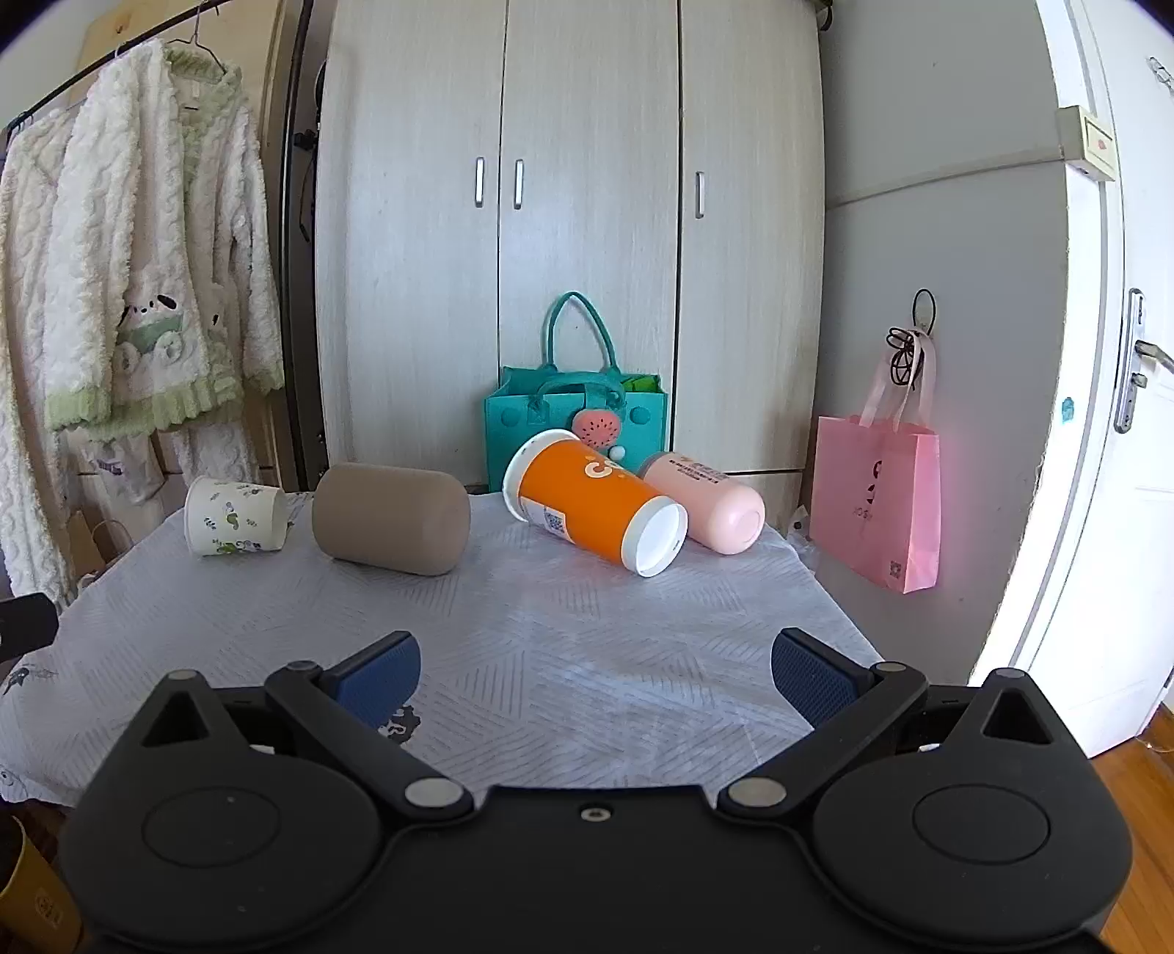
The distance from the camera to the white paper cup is thirty-six centimetres.
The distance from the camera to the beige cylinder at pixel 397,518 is thirty-five centimetres.
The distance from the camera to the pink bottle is forty-one centimetres.
